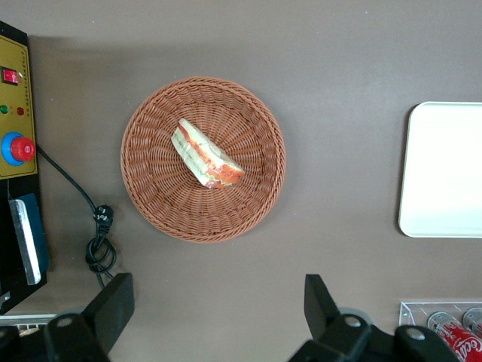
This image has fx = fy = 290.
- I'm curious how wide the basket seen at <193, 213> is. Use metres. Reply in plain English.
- The basket seen at <193, 213> has a width of 0.291 metres.
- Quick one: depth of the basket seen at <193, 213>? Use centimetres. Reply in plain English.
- From where the picture was taken, the basket seen at <193, 213> is about 57.0 centimetres away.
